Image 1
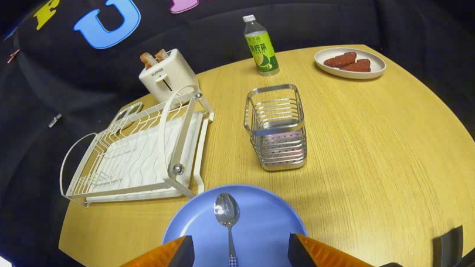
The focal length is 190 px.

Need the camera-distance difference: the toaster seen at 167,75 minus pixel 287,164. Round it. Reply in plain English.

The depth gap between pixel 287,164 and the farther toaster seen at 167,75 is 0.20 metres.

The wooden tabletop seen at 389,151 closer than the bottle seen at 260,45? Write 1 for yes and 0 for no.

1

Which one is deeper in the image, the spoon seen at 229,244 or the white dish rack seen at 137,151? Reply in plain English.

Depth comparison of the white dish rack seen at 137,151 and the spoon seen at 229,244: the farther is the white dish rack.

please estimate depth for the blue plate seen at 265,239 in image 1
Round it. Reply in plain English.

The blue plate seen at 265,239 in image 1 appears at a camera distance of 0.20 metres.

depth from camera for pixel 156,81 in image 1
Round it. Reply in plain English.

From where the picture was taken, pixel 156,81 in image 1 is about 0.46 metres away.

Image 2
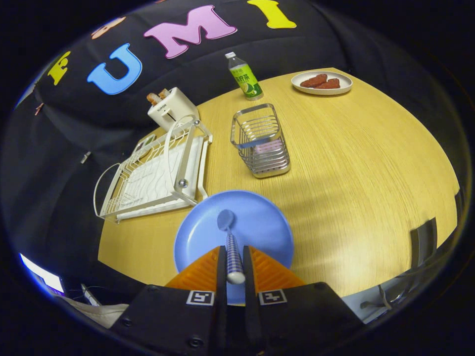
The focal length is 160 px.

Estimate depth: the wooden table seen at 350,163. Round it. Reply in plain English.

The distance between the camera and the wooden table seen at 350,163 comes out to 0.22 metres.

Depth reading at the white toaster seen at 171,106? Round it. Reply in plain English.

The depth of the white toaster seen at 171,106 is 0.44 metres.

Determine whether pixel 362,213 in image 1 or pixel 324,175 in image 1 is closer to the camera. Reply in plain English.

In the comparison between pixel 362,213 in image 1 and pixel 324,175 in image 1, the closer to the camera is pixel 362,213 in image 1.

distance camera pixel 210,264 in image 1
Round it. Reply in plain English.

In camera coordinates, pixel 210,264 in image 1 has a depth of 0.19 metres.

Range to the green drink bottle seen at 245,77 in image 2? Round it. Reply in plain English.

The green drink bottle seen at 245,77 in image 2 is at a depth of 0.40 metres.

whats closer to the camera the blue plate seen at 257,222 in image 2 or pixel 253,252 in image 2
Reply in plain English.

Measured from the camera, the closer of the blue plate seen at 257,222 in image 2 and pixel 253,252 in image 2 is pixel 253,252 in image 2.

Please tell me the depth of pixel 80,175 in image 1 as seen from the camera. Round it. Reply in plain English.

By my estimate, pixel 80,175 in image 1 is 0.53 metres from the camera.

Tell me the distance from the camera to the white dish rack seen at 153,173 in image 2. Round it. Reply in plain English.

From the lens, the white dish rack seen at 153,173 in image 2 is about 0.48 metres away.

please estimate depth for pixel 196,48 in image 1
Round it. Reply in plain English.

Pixel 196,48 in image 1 appears at a camera distance of 0.70 metres.

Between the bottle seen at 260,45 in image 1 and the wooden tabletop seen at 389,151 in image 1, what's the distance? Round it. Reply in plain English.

The Euclidean distance from the bottle seen at 260,45 in image 1 to the wooden tabletop seen at 389,151 in image 1 measures 0.40 metres.

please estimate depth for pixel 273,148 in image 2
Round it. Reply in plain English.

Pixel 273,148 in image 2 lies at roughly 0.22 metres from the camera.

